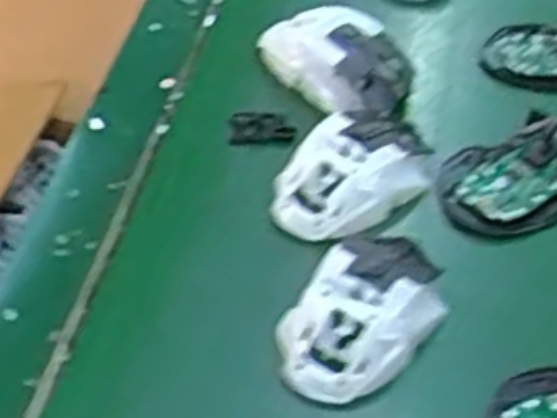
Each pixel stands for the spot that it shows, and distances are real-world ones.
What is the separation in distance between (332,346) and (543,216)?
17.5cm

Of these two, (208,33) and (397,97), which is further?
(208,33)

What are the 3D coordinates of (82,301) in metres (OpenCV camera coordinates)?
(-0.111, 0.052, 0.612)

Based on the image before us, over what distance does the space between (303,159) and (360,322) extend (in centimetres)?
12.2

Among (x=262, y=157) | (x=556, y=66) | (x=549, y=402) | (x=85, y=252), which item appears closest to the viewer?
(x=549, y=402)

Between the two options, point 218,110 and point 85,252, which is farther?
point 218,110

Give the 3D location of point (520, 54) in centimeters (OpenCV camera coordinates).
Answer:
(16.5, -10.6, 75.7)

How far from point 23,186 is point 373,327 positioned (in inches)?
26.72

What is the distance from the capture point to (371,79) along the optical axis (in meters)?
0.709

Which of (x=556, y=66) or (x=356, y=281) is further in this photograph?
(x=556, y=66)

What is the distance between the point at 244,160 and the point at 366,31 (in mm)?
120

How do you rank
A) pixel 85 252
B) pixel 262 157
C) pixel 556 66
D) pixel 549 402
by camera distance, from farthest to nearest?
pixel 556 66 > pixel 262 157 > pixel 85 252 > pixel 549 402

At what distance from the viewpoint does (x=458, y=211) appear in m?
0.652

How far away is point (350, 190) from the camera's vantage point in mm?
635

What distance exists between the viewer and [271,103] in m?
0.711

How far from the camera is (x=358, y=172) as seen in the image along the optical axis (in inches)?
25.00

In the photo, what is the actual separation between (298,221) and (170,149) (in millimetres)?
113

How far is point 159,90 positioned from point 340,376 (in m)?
0.259

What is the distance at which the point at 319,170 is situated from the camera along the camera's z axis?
63.9cm

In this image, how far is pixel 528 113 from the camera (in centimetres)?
71.5

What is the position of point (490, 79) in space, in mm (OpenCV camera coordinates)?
(144, -88, 749)

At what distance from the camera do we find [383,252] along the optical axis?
591mm

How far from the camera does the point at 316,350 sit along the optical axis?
56.3 centimetres
